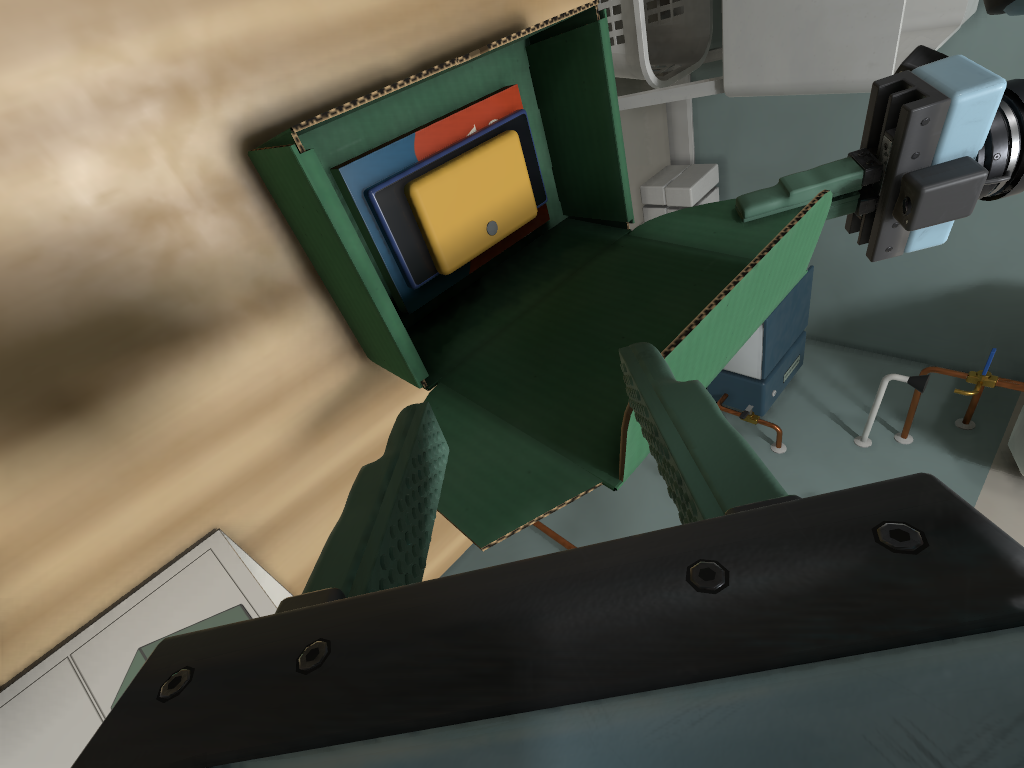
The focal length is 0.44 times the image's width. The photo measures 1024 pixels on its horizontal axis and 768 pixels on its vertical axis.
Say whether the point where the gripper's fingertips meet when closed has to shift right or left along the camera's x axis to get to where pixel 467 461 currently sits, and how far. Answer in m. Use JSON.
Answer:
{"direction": "left", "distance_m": 0.028}

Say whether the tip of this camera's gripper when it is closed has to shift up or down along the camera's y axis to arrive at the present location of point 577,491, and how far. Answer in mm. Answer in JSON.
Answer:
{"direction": "down", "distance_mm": 43}

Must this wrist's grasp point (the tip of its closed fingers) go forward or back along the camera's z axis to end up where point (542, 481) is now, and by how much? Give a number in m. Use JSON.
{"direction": "forward", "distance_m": 0.072}

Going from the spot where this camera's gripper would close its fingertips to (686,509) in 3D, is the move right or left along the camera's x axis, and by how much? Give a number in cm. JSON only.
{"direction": "right", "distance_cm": 2.9}

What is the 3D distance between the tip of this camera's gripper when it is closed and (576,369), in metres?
0.129

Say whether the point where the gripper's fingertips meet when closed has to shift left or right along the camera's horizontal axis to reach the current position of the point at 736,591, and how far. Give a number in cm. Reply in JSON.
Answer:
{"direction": "right", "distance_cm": 1.9}

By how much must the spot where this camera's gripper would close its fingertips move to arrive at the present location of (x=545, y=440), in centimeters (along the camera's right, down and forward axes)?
(1.2, 2.3, 9.0)

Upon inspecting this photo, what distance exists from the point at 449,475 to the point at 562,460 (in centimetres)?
5.7

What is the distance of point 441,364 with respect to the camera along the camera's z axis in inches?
12.16

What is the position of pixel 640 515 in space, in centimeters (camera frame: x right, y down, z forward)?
(43.3, 44.3, 160.5)

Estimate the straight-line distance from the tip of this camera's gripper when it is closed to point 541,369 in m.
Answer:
0.132

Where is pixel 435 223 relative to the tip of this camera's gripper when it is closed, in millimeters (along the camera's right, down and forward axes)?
(-54, -106, 147)

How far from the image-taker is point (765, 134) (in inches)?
65.12

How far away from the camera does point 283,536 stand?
336 millimetres

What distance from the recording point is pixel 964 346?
1620mm

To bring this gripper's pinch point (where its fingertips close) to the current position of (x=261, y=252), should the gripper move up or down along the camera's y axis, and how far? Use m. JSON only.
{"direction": "up", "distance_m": 0.081}

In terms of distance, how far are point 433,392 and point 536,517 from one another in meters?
0.112

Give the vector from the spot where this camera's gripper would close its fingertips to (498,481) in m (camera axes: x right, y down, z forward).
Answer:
(-0.012, 0.042, 0.078)

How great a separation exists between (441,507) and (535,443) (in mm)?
56

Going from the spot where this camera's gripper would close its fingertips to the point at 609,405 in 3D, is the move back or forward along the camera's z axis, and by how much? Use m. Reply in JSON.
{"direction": "forward", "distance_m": 0.098}
